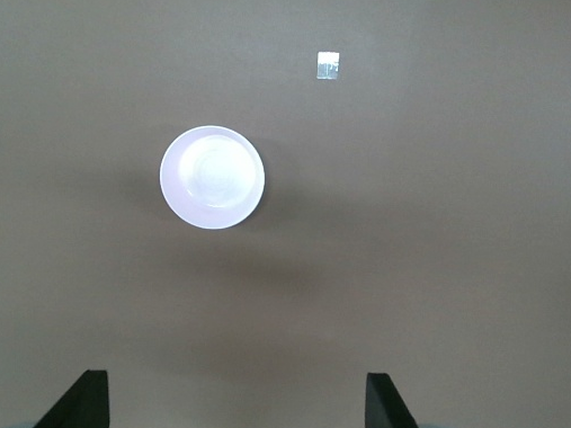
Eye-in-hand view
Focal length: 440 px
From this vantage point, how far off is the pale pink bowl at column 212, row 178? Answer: 53.7 centimetres.
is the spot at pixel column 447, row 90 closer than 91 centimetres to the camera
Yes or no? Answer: Yes.
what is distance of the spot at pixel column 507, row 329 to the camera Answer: 59.7 centimetres.
